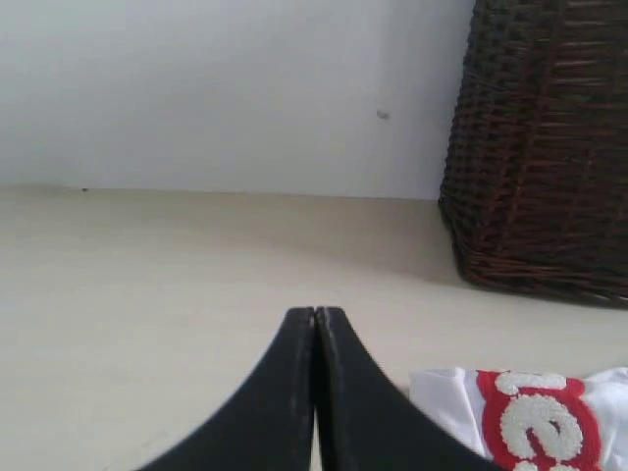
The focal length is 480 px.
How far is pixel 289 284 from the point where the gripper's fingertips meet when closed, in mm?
392

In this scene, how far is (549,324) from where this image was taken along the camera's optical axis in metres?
0.479

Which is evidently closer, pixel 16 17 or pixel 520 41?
pixel 520 41

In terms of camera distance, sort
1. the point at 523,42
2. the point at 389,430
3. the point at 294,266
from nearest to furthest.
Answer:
the point at 389,430, the point at 523,42, the point at 294,266

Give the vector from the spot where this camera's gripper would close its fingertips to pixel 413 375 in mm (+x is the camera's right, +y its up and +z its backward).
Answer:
(72, -85, -233)

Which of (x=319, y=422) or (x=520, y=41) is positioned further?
(x=520, y=41)

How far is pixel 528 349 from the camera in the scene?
0.443m

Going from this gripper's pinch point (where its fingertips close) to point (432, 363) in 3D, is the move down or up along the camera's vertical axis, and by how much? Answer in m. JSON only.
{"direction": "down", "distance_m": 0.097}

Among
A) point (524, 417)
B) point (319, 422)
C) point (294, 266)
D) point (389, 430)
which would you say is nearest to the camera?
point (389, 430)

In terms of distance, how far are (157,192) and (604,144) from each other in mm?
541

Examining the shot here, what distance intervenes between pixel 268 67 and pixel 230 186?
0.571 feet

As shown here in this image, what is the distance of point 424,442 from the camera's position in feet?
0.212

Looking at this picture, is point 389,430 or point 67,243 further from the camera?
point 67,243

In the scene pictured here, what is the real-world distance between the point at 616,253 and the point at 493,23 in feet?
0.851

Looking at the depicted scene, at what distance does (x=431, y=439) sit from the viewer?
0.066 meters

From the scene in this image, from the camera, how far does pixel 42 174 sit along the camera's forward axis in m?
0.659

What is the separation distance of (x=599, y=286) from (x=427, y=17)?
35.9cm

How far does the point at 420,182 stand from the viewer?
690 mm

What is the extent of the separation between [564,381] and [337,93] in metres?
0.415

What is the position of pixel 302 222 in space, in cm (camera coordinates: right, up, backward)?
(-1.3, -1.1, -63.7)

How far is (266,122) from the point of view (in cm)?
63.9

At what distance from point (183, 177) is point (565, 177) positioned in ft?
1.538

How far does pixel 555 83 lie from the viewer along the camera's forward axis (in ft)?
1.341

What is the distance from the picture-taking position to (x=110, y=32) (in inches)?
22.92

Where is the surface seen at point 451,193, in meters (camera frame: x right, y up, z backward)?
(0.181, 0.026, -0.626)

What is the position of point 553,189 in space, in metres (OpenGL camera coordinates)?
(0.225, 0.022, -0.453)

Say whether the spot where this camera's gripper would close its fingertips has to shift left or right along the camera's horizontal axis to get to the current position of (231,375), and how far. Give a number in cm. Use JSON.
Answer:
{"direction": "left", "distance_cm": 6.7}
